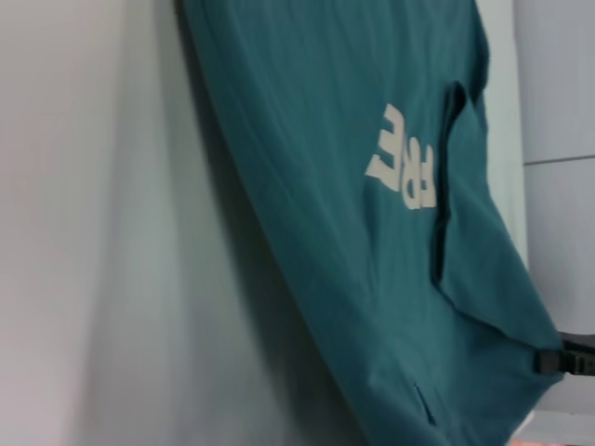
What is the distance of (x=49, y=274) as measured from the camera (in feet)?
0.468

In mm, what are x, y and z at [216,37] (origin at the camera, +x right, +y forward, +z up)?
(-25, 191, 64)

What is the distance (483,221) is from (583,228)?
20.26 inches

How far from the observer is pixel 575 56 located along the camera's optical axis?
91.1 centimetres

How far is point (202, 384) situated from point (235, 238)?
0.054 m

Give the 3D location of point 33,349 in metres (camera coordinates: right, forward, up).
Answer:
(-0.062, 0.138, -0.030)

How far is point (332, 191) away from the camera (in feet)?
0.873

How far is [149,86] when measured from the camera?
177 millimetres

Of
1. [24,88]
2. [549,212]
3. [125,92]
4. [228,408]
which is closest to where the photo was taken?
[24,88]

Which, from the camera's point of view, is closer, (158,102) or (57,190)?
(57,190)

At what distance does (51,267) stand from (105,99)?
5.0cm

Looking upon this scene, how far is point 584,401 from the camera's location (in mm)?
854

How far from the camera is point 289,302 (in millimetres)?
243

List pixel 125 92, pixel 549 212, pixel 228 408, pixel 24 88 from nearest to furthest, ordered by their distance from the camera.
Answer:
pixel 24 88 < pixel 125 92 < pixel 228 408 < pixel 549 212

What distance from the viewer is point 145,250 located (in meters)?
0.172

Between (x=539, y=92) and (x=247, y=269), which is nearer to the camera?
(x=247, y=269)

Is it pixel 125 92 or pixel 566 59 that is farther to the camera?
pixel 566 59

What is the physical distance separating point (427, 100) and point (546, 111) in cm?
60.8

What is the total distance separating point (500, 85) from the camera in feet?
2.451

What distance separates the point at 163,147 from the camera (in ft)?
0.592

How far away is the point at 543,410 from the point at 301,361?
2.528ft

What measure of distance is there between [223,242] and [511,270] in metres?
0.336

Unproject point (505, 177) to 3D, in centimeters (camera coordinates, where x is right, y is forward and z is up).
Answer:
(27.6, 73.6, 6.5)
